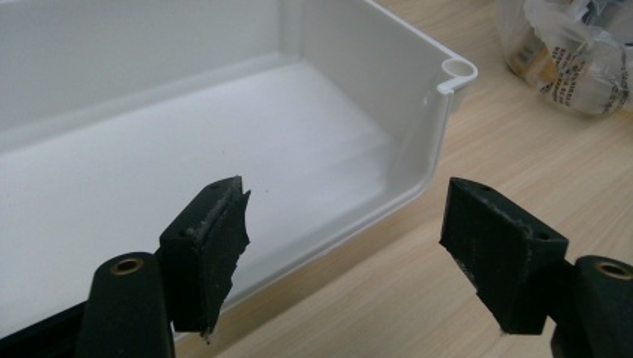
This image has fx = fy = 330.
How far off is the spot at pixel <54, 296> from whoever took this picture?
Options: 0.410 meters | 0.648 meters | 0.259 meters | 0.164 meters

0.164 meters

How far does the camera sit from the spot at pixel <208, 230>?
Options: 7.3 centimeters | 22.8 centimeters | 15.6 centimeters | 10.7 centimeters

7.3 centimeters

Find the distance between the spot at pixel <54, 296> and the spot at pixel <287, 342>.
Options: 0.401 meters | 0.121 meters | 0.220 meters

0.121 meters

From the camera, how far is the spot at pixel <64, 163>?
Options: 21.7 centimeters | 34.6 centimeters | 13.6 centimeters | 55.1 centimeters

21.7 centimeters

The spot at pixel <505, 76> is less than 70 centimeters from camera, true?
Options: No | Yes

Yes

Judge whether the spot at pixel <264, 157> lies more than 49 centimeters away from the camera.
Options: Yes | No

No

